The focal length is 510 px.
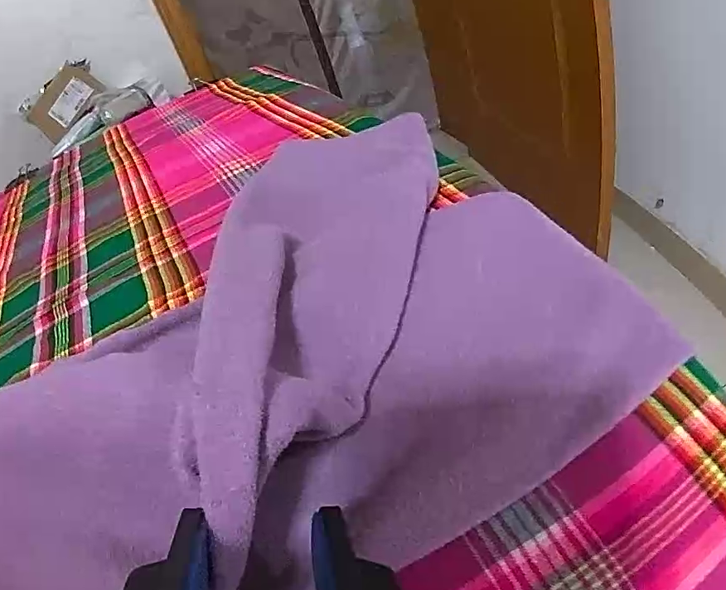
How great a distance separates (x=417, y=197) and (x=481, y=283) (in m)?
0.067

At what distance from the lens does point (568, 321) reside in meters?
0.180

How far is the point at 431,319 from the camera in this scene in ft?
0.620

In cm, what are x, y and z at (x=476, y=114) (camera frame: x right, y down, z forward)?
(39.1, -60.4, 159.9)

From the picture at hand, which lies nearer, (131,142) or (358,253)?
(358,253)

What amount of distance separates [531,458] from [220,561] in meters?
0.095

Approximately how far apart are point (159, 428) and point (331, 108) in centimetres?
34.3

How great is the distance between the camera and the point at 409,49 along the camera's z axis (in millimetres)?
1789

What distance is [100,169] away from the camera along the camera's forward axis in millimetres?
463

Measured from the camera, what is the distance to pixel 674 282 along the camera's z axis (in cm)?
113.0

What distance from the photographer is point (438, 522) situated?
0.133 m

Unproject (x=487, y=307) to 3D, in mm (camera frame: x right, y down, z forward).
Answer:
(48, 4, 190)

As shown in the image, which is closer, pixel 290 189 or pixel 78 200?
pixel 290 189

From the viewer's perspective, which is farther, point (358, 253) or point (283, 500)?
point (358, 253)

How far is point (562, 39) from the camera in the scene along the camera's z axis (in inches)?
37.05

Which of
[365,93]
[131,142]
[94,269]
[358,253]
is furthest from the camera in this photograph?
[365,93]

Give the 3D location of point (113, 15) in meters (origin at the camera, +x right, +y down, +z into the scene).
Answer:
(-0.633, -0.827, 1.154)

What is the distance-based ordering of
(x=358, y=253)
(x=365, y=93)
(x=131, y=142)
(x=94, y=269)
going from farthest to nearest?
(x=365, y=93) → (x=131, y=142) → (x=94, y=269) → (x=358, y=253)

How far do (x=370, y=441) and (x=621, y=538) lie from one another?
0.083 metres

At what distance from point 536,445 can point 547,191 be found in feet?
4.267

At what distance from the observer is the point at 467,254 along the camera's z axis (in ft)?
0.707

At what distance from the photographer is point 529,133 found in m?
1.289

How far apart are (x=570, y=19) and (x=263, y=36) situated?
107.7 cm
